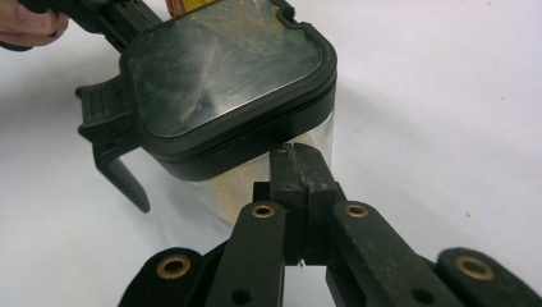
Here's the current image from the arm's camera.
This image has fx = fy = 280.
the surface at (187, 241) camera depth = 0.161 m.
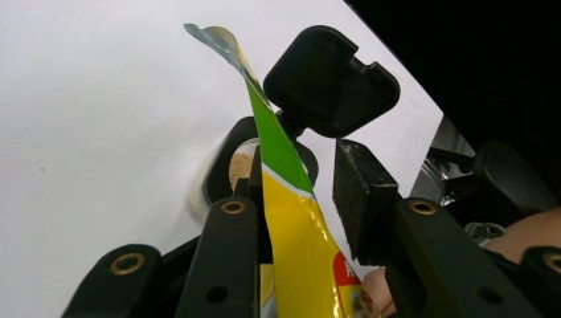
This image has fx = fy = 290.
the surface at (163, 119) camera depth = 0.261 m.
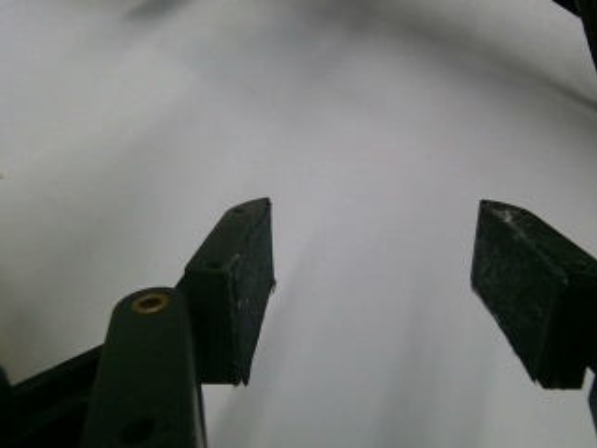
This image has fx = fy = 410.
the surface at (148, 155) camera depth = 0.195 m.
